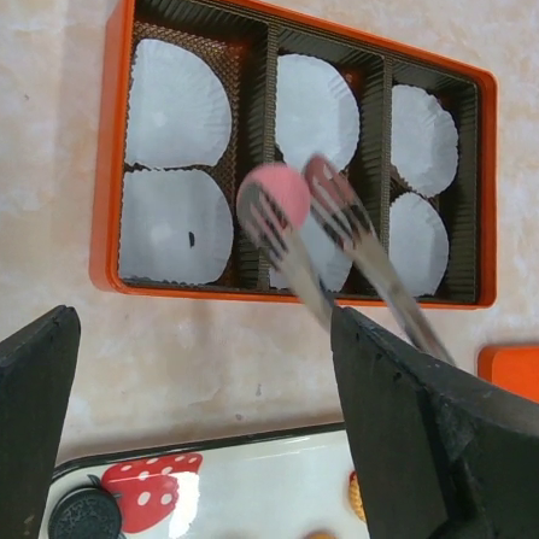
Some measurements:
With the gripper as reference, the tray seen at (238, 31) sits to the right.
Along where the gripper points, the separation between its tips and the tray seen at (238, 31) is 11.2in.
